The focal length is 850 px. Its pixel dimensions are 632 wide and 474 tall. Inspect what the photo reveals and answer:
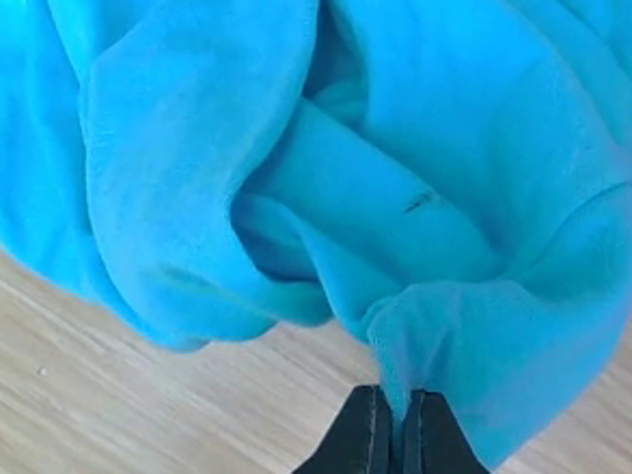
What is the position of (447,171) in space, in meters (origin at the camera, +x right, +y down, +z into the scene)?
(0.042, -0.021, 0.269)

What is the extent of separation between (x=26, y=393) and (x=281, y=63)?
156mm

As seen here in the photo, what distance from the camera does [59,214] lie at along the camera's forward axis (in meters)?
0.295

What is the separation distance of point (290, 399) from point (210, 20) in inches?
5.31

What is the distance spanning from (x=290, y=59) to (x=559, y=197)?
0.297 ft

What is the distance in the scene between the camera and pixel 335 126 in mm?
268

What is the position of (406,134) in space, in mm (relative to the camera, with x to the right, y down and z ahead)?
(29, -32, 271)

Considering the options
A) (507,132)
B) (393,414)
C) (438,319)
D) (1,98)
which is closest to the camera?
(393,414)

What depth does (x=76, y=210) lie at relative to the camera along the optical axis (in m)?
0.292

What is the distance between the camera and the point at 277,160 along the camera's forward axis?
26.7 cm

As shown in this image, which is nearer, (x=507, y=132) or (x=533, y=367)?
(x=533, y=367)

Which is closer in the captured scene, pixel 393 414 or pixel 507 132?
pixel 393 414

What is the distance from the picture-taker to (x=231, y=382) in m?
0.313

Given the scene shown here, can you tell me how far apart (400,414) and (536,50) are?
165 mm

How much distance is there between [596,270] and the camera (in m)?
0.218

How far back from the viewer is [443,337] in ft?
0.552

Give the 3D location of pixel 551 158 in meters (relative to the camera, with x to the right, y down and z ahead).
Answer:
(0.069, -0.023, 0.245)

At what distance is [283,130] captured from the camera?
0.267 meters

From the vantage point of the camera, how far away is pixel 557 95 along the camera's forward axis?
0.823 feet

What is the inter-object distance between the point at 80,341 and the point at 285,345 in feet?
0.243

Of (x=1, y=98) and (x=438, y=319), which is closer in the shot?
(x=438, y=319)

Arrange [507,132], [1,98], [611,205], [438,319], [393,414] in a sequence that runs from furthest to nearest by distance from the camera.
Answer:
[1,98] > [507,132] > [611,205] > [438,319] > [393,414]

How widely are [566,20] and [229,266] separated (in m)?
0.134
